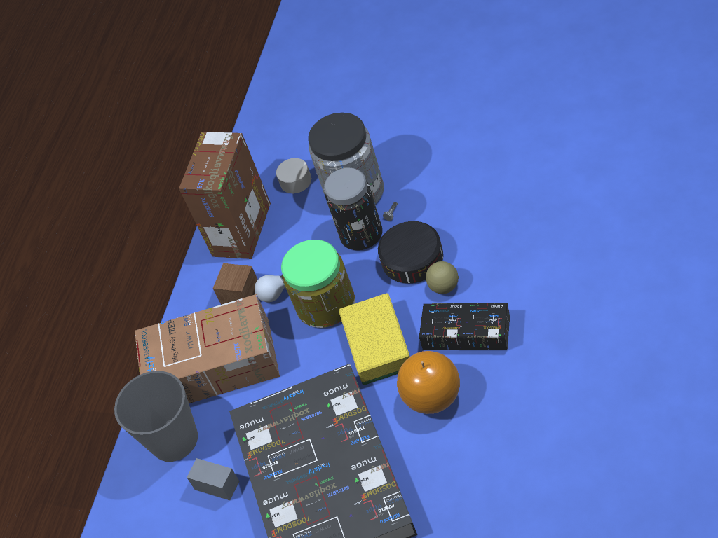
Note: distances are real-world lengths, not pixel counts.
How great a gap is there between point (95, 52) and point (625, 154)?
1920 millimetres

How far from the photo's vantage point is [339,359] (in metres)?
1.604

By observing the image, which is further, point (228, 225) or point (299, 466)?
point (228, 225)

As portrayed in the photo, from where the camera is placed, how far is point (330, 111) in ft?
6.176

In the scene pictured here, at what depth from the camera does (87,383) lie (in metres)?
2.603

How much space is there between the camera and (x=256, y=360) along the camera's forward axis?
1569 mm

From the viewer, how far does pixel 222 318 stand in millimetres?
1607

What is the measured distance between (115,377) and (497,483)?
1.328 meters

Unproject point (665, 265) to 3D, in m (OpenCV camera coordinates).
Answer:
(0.393, -0.004, 1.587)

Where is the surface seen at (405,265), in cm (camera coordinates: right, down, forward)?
(6.1, -0.5, 163.0)

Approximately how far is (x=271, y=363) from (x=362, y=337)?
12.0 cm

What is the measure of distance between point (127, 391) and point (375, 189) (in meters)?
0.451

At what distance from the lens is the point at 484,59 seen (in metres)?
1.882

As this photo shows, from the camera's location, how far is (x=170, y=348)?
1.595 m

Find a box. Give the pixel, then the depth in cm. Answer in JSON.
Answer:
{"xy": [212, 349], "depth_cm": 158.1}

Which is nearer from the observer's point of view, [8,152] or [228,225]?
[228,225]

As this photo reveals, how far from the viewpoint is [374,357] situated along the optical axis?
1555 millimetres

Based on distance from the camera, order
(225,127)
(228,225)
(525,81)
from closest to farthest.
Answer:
(228,225)
(525,81)
(225,127)
